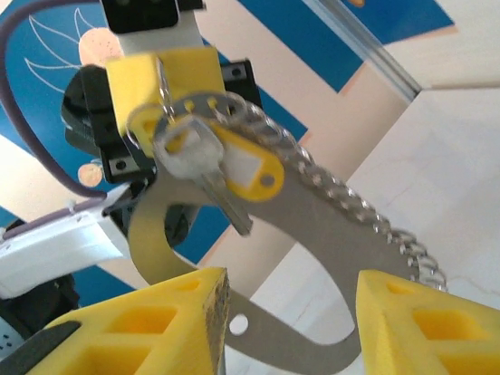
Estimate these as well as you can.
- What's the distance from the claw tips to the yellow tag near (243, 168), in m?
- Close to 0.051 m.
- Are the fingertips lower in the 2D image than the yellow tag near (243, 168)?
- Yes.
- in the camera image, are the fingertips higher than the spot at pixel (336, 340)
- Yes.
